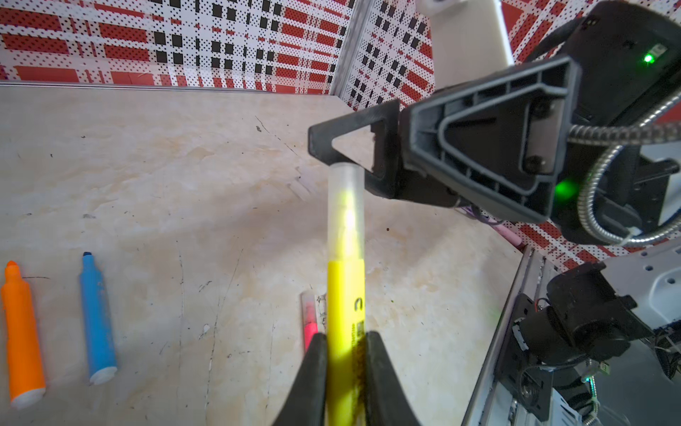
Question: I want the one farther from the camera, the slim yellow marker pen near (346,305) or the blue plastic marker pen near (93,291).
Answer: blue plastic marker pen

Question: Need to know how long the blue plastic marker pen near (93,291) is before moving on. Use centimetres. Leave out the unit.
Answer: 11.8

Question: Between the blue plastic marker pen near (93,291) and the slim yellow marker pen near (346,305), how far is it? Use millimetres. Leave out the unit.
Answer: 265

